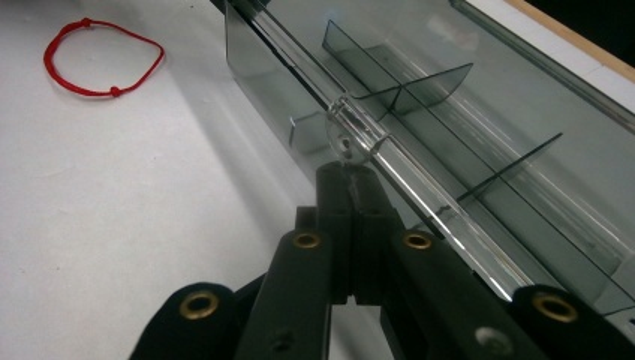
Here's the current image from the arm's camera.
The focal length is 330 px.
Question: Which object lies further away from the lens, the surface at (565, 36) or the surface at (174, 204)? Reply in plain English.
Answer: the surface at (565, 36)

Question: How far away from the viewer does the surface at (146, 26) sit in mm? Reply in plain English.
Answer: Estimated at 187 millimetres.

Question: Tell me how far into the scene the surface at (545, 206) sits, measured from the camera. [mm] Reply in plain English.
Answer: Estimated at 159 millimetres.

